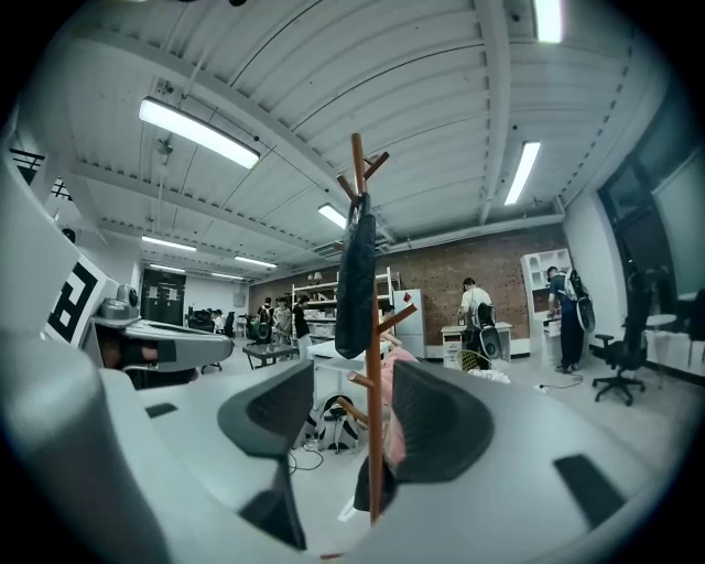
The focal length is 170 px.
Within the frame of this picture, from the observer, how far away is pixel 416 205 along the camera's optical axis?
2.441 m

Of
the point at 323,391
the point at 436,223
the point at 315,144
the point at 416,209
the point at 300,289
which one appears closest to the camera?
the point at 315,144

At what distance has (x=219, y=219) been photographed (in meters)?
2.130

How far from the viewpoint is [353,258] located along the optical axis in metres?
0.281

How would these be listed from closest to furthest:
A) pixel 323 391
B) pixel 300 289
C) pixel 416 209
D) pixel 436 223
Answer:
1. pixel 323 391
2. pixel 416 209
3. pixel 436 223
4. pixel 300 289

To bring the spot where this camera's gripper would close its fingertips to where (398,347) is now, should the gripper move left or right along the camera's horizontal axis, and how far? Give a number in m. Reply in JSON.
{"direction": "right", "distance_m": 0.341}

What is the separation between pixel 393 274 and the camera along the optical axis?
3351 millimetres

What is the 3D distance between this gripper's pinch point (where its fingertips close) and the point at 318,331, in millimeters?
3808

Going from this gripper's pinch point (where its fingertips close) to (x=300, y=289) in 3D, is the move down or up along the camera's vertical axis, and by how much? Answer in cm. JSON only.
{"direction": "down", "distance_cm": 18.7}

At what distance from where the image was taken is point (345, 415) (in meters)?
1.007

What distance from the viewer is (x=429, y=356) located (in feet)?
9.534

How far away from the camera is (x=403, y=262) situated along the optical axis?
3.448m

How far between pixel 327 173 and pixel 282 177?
613 millimetres

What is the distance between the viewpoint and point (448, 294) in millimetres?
2905

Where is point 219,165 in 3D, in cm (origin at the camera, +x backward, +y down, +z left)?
(-135.6, -130.7, 154.2)

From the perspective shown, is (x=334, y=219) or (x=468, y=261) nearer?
(x=334, y=219)

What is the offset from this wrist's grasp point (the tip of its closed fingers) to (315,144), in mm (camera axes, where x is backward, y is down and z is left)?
(-1274, -1419, 386)

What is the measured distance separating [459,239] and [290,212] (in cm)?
316.2

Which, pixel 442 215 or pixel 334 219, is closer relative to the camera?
pixel 334 219

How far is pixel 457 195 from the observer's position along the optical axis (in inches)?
84.17

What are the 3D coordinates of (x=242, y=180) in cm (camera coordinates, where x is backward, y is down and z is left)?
(-165.9, -125.0, 139.7)

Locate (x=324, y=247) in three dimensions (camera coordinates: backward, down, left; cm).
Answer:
(-372.6, -74.7, 69.1)

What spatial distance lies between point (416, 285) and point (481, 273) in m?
1.280

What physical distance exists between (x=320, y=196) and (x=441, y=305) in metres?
2.836

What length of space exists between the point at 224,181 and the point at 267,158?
73.8 centimetres

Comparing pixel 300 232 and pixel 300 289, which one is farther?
pixel 300 289

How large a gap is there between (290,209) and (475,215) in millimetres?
3315
